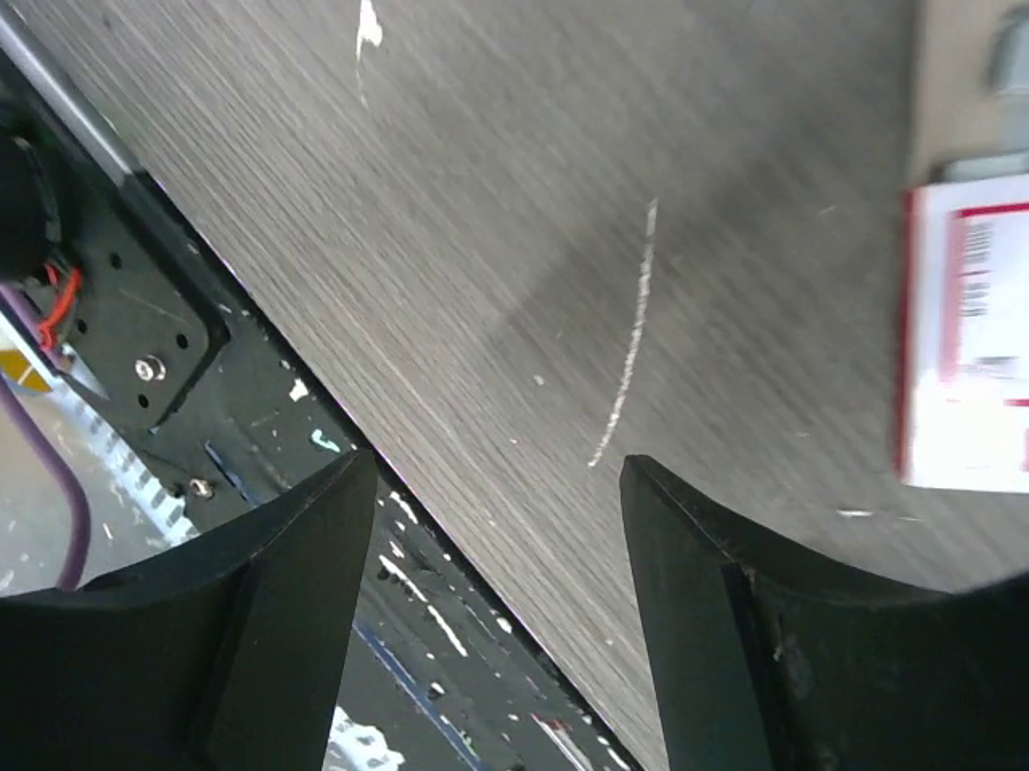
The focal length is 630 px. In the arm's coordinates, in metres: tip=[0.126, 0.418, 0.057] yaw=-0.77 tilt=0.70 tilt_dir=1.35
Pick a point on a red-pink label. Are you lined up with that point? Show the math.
Red-pink label: at (965, 322)
Where the gripper would land if lowered vertically: (562, 409)
Offset right in the picture: about 0.097 m
Offset up in the picture: about 0.035 m
Picture right, in the arm's axes = (cos(yaw), sin(yaw)) = (cos(-0.77), sin(-0.77)) = (0.718, -0.696)
Picture up, in the arm's axes = (-sin(yaw), cos(yaw)) = (0.696, 0.718)
Move = offset right * picture right + offset up * picture up = 0.097 * (0.718, -0.696) + 0.035 * (0.696, 0.718) = (0.094, -0.042) m
Goal = tip + move = (0.126, 0.418) + (0.094, -0.042) = (0.220, 0.376) m
Length of the move = sqrt(0.094^2 + (-0.042)^2) = 0.103 m
Lined up (within 0.02 m)? 0.103 >= 0.02, so no
